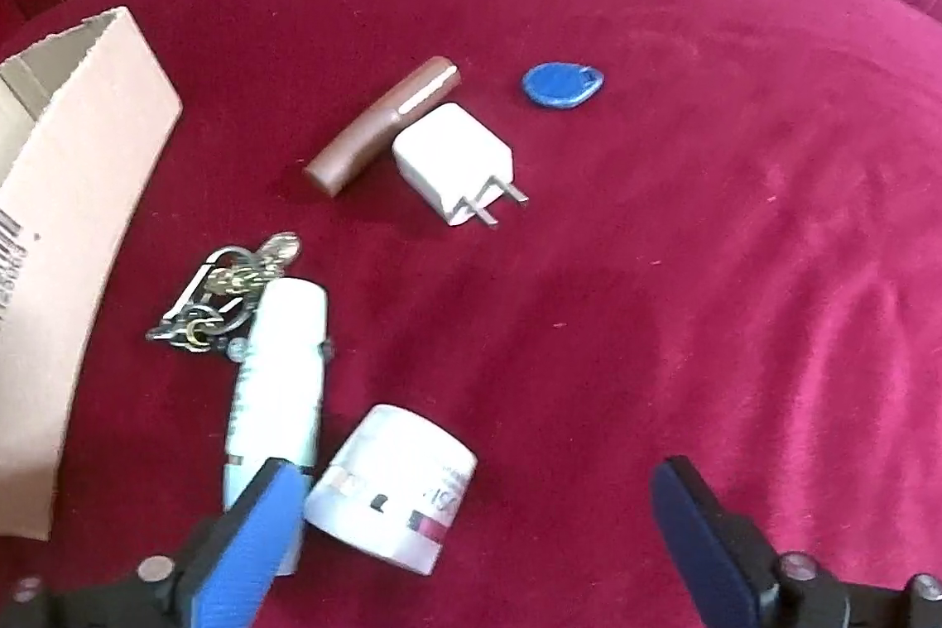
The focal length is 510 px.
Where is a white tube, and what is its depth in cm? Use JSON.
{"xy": [280, 386], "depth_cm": 13.6}
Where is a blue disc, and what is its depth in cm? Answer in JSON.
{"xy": [555, 83], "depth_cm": 19.6}
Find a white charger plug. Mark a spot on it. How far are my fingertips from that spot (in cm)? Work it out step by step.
Where the fingertips would meet: pixel (485, 464), depth ~ 12.9 cm
White charger plug: pixel (454, 162), depth ~ 16.1 cm
Ahead = object depth - fingertip depth = 16.1 - 12.9 = 3.2 cm
Right of the fingertips ~ -1.0 cm
Down from the fingertips ~ -8.9 cm
Total distance = sqrt(ahead**2 + right**2 + down**2) = sqrt(3.2**2 + (-1.0)**2 + (-8.9)**2) = 9.5 cm
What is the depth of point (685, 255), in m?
0.171
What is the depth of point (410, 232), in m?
0.178
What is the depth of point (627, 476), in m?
0.145
